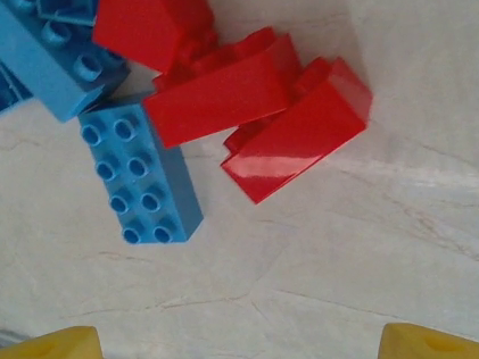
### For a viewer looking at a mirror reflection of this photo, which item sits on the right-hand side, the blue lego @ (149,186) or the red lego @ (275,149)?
the blue lego

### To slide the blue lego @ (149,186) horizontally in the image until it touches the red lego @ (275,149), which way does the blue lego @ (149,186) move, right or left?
right

